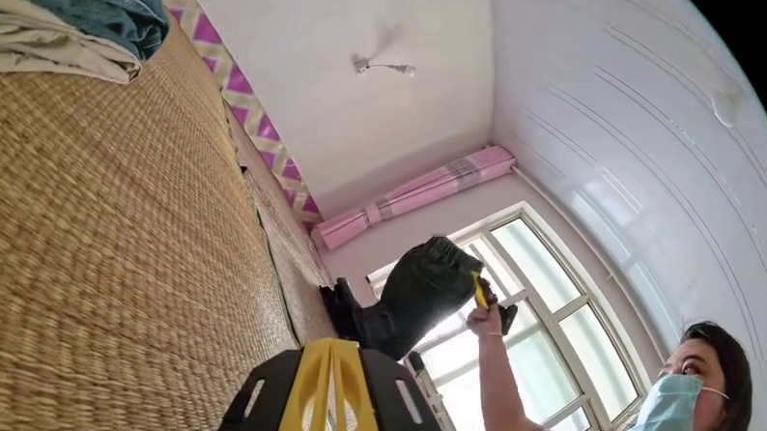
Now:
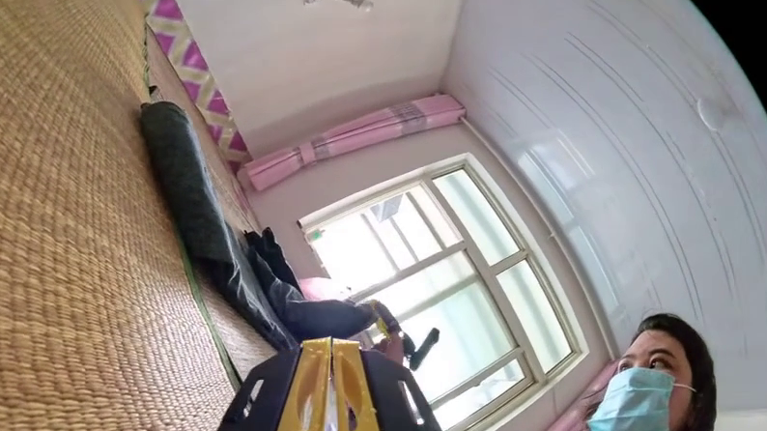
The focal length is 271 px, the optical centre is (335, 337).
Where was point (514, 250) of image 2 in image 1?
[575, 295]
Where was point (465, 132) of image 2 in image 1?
[518, 181]
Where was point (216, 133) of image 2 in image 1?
[291, 197]
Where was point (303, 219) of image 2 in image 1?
[372, 275]
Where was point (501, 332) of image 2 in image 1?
[566, 380]
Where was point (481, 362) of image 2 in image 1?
[549, 411]
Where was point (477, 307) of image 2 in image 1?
[543, 355]
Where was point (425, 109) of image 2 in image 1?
[478, 163]
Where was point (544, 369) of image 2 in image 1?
[610, 417]
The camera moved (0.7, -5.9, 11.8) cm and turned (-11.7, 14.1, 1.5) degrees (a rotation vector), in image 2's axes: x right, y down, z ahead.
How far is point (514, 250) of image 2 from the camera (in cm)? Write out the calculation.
Same point in image 1: (575, 295)
Lens distortion: too large to triangulate
Depth ~ 241.3 cm
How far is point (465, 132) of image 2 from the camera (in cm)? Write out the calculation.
Same point in image 1: (518, 181)
Lens distortion: too large to triangulate
Depth ~ 243.9 cm
